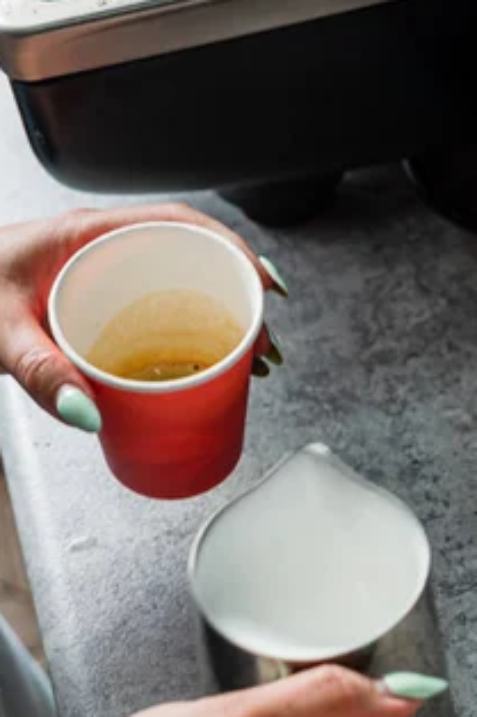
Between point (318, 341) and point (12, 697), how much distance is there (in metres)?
0.41

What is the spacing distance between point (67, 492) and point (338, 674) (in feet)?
0.95

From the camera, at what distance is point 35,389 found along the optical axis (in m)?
0.72

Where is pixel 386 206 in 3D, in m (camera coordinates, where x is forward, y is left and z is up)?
(0.97, -0.10, 0.10)

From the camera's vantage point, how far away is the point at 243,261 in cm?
72

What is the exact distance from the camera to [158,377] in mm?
774

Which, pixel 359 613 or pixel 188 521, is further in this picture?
pixel 188 521

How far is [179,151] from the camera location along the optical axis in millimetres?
842

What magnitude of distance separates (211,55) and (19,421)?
24cm

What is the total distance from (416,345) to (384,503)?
26 cm

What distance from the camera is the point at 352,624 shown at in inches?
23.7

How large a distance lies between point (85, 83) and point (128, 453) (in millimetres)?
216

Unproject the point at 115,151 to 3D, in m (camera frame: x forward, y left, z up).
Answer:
(0.84, 0.07, 0.12)

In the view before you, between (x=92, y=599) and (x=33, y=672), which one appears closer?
(x=92, y=599)

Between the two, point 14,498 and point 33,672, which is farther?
point 33,672

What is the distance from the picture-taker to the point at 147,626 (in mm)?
751

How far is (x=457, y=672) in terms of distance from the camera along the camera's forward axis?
715 millimetres

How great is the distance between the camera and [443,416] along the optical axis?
32.7 inches

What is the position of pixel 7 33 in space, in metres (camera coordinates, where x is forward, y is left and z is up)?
(0.78, 0.12, 0.17)

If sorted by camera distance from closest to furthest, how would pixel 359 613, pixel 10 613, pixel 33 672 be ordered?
pixel 359 613 < pixel 33 672 < pixel 10 613

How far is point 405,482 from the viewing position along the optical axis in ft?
2.62

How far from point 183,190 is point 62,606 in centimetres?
26

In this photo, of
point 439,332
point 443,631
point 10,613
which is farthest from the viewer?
point 10,613
